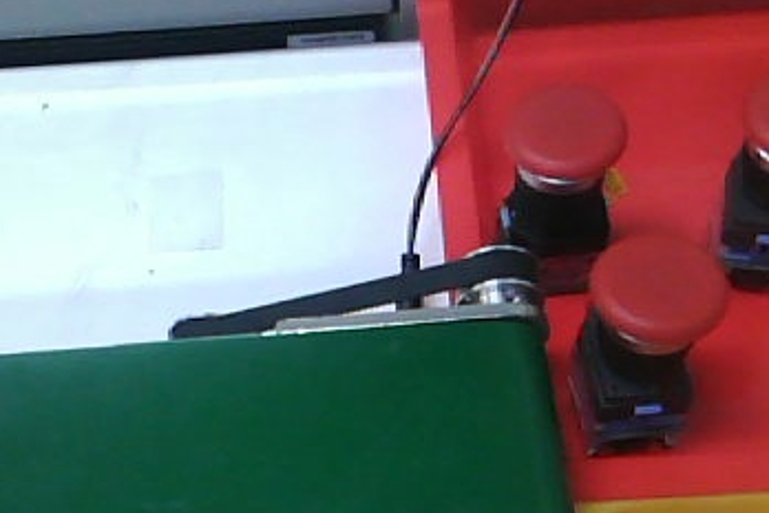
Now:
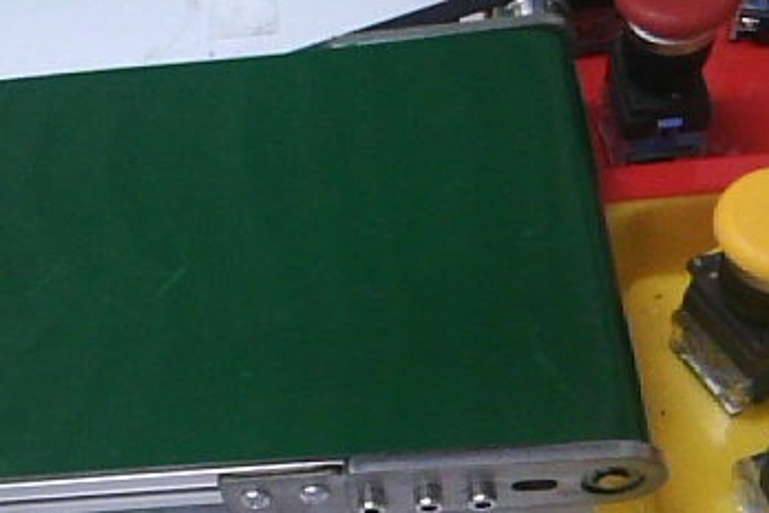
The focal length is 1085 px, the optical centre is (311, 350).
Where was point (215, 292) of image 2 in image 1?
out of view
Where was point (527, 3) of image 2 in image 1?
[494, 288]
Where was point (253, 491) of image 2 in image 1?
out of view
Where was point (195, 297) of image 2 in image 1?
out of view
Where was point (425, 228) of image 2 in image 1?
out of view
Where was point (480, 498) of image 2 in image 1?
out of view
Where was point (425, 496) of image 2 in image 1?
out of view
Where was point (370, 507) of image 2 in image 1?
out of view
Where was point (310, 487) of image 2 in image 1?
out of view
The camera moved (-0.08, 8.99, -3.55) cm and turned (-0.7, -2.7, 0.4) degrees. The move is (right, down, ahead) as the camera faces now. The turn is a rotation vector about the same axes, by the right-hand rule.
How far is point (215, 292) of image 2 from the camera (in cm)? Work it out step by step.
Same point in image 1: out of view, so can't triangulate
Estimated depth ≈ 31.2 cm
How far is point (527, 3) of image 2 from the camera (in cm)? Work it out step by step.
Same point in image 1: (494, 288)
Lens distortion: small
Without the rotation = (494, 288) rotated by (0.7, 2.7, -0.4) degrees = (547, 273)
Parallax in y = 273 - 3 = 270 px
Pixels from centre = 273 - 350 = -77 px
Depth = (focal length × move down - pixels from centre × move ahead) / parallax = (1085 × 8.99 - (-77) × (-3.55)) / 270 = (9754.15 - 273.35) / 270 = 9480.8 / 270 = 35.1 cm
